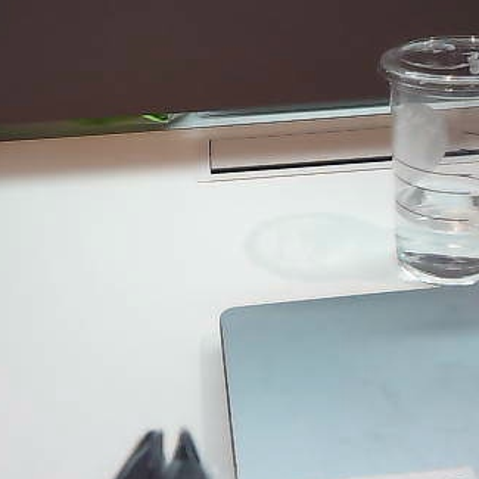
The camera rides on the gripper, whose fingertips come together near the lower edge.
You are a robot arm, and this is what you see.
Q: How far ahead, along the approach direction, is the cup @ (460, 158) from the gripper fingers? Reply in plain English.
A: Approximately 29.0 cm.
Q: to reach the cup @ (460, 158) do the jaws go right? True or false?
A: True.
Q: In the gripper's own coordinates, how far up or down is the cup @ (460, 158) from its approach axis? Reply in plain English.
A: Move the gripper 9.5 cm down.
